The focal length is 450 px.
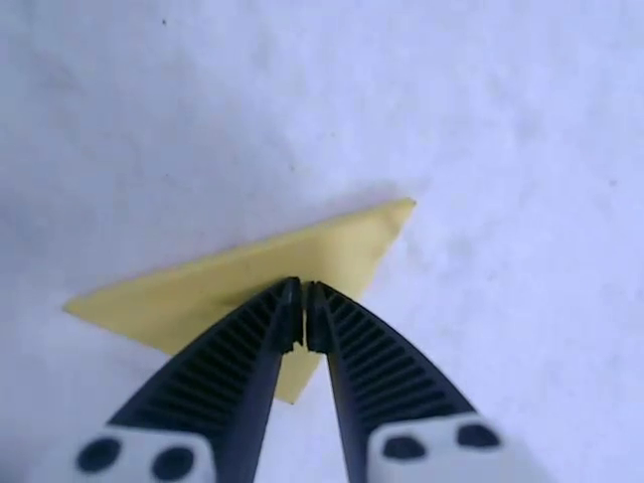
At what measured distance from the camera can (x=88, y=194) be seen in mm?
121

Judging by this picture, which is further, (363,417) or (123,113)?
(123,113)

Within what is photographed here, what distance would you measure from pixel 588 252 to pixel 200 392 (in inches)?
4.57

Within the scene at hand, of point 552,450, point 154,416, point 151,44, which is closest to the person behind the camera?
point 154,416

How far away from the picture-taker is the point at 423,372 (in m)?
0.095

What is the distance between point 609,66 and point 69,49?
0.142 m

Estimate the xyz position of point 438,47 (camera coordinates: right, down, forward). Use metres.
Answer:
(0.028, -0.051, 0.120)

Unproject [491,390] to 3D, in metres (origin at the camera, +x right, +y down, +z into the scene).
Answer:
(0.050, 0.047, 0.145)

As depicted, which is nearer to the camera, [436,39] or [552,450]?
[436,39]

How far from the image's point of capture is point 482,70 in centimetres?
12.2

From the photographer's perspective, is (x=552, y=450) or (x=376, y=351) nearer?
(x=376, y=351)

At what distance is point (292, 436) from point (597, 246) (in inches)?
4.37

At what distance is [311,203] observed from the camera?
0.126 m

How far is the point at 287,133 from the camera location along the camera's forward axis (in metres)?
0.121

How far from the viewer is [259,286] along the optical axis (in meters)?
0.129

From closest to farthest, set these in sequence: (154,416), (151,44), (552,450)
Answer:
(154,416), (151,44), (552,450)

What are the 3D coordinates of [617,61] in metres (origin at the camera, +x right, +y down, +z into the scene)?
(0.078, -0.049, 0.125)

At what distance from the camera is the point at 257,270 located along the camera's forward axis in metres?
0.128

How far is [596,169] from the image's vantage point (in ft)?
0.430

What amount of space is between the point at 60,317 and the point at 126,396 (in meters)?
0.030

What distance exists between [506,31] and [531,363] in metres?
0.098

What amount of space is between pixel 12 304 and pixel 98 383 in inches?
1.28

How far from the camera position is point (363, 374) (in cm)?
9.5
